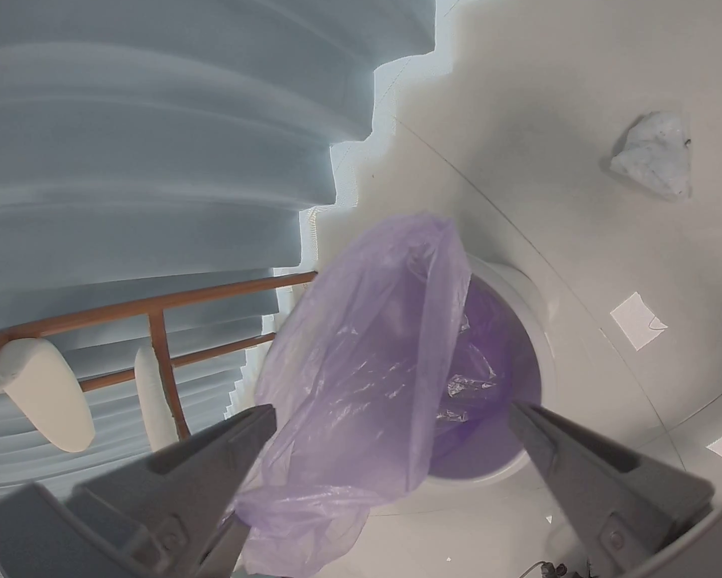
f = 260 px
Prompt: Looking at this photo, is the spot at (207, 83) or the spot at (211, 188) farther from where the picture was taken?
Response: spot at (211, 188)

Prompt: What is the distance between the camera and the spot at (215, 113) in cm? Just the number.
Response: 34.4

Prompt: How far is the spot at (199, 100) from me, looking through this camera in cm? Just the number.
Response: 30.8

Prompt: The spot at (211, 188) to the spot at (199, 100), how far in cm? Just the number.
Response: 13.9

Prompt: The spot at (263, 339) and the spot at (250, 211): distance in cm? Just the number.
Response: 44.6

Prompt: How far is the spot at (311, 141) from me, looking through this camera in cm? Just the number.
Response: 48.0

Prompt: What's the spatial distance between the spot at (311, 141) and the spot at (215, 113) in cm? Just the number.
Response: 19.4

